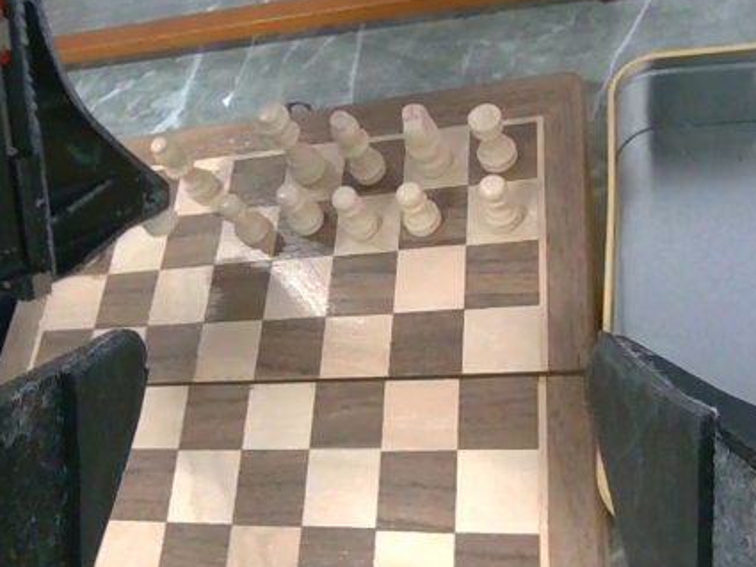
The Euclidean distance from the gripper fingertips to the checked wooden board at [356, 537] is 16.7 cm.
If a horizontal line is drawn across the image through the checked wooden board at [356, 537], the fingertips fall above it.
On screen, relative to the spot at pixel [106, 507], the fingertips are higher.
